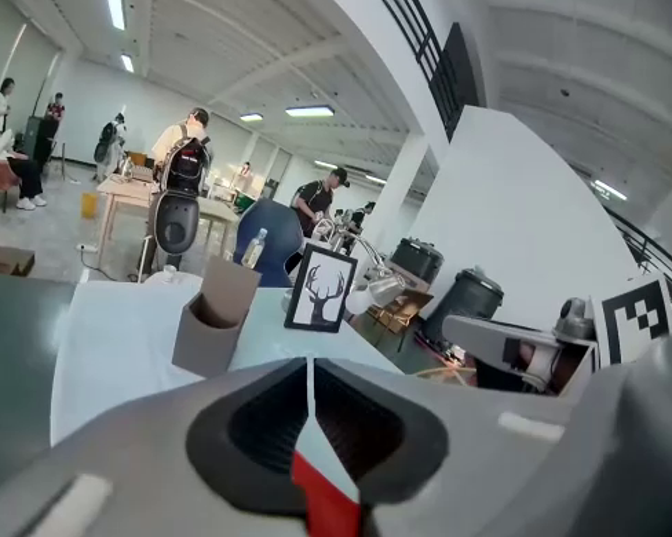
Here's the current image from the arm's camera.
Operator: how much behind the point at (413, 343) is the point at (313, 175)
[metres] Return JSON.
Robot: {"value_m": 2.60}
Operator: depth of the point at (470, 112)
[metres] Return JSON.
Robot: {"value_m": 2.63}
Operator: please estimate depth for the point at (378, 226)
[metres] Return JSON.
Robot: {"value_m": 2.59}
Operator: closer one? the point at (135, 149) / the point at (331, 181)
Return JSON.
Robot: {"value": "point at (331, 181)"}
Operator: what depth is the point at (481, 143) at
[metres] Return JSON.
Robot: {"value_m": 2.53}
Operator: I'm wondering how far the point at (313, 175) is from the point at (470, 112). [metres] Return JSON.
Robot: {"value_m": 3.61}
